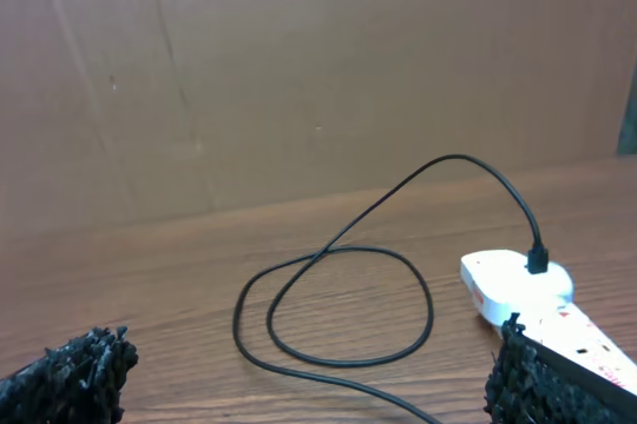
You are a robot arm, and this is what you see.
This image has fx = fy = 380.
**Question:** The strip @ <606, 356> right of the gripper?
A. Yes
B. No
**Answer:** A. Yes

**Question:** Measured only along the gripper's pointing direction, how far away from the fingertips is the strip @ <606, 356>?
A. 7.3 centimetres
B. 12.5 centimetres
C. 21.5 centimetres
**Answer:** B. 12.5 centimetres

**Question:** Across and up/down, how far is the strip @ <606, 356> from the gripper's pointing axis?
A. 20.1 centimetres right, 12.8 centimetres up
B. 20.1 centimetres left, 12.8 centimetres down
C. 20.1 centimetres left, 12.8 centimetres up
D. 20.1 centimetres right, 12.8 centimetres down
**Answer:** D. 20.1 centimetres right, 12.8 centimetres down

